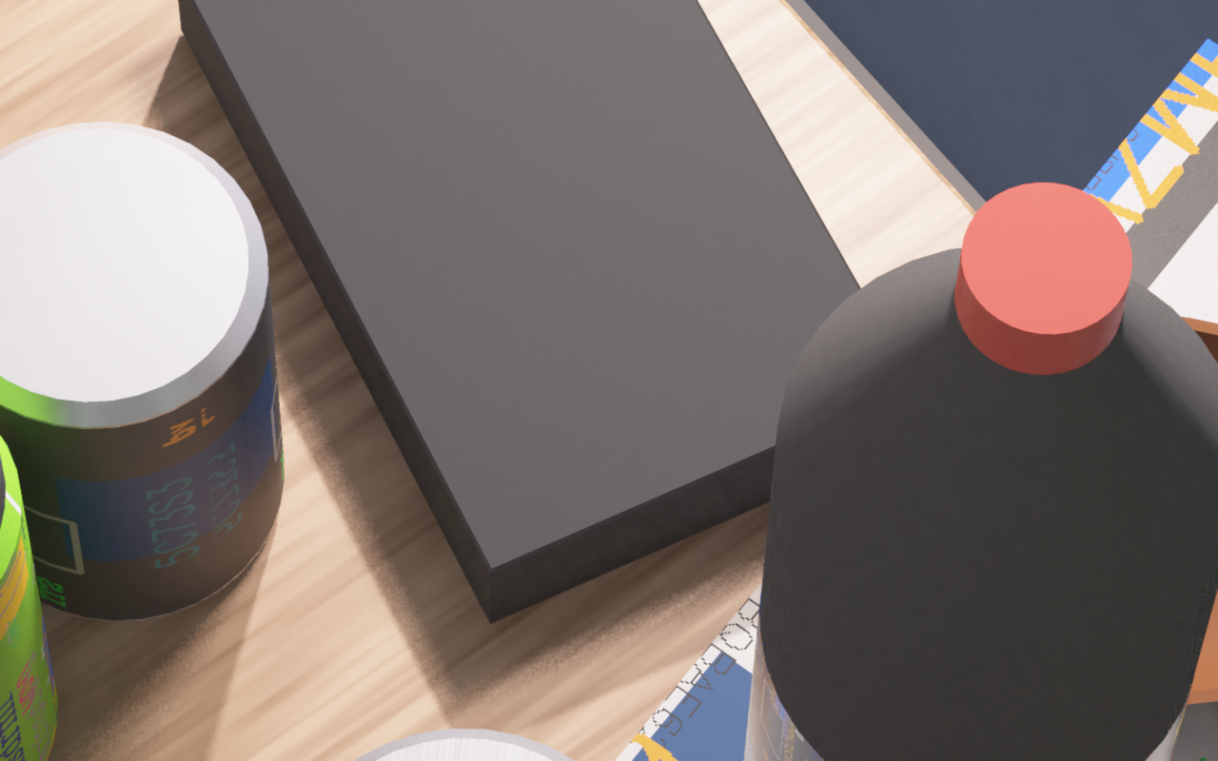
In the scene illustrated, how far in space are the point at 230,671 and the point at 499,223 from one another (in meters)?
0.121

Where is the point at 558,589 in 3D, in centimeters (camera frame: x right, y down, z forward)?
(-1.2, 4.8, 130.2)

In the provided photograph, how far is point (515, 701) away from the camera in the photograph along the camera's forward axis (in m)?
1.294

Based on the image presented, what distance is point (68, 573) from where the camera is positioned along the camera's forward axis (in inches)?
50.24

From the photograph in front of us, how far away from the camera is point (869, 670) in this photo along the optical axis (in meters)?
1.069

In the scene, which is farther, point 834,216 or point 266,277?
point 834,216

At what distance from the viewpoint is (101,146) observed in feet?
4.039

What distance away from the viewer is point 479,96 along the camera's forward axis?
4.364 ft

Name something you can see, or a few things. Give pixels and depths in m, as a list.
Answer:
- can (135, 369): 1.207 m

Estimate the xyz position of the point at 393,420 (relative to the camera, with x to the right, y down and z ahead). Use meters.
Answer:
(-0.050, 0.009, 1.313)

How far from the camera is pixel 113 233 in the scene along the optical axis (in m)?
1.222

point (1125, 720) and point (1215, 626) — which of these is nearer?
point (1125, 720)

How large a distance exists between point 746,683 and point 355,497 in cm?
10.1

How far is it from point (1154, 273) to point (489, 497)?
175mm

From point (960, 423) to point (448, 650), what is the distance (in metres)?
0.303

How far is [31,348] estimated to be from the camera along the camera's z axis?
1.209 m

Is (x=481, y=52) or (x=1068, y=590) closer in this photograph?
(x=1068, y=590)

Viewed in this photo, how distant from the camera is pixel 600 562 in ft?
4.267
